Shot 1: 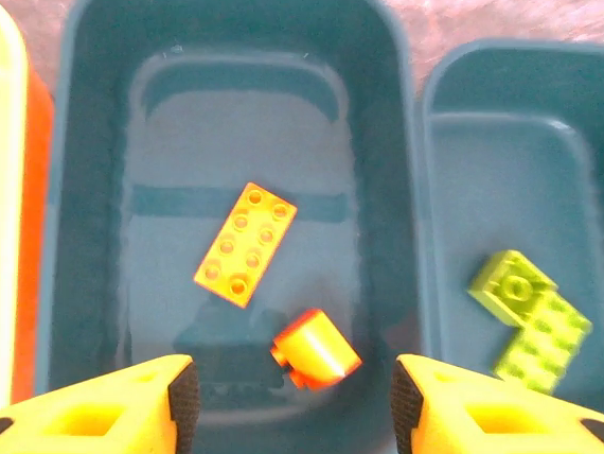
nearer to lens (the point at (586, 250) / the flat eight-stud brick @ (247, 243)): the flat eight-stud brick @ (247, 243)
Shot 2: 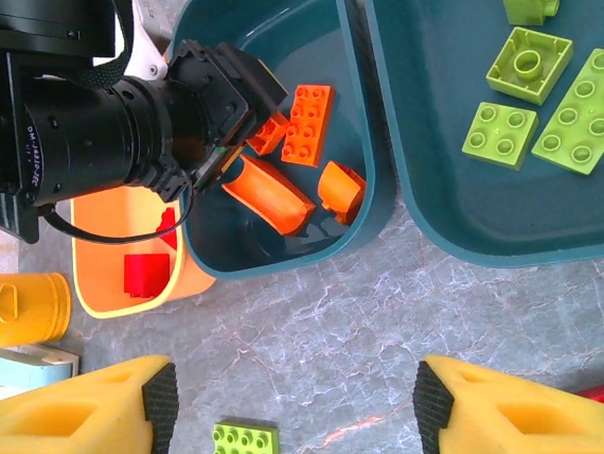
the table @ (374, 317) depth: 298 millimetres
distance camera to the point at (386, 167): 257 millimetres
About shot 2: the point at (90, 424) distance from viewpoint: 62 millimetres
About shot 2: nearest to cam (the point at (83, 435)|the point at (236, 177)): the point at (83, 435)
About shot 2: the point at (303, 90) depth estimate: 326 millimetres
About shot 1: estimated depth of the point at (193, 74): 250 millimetres
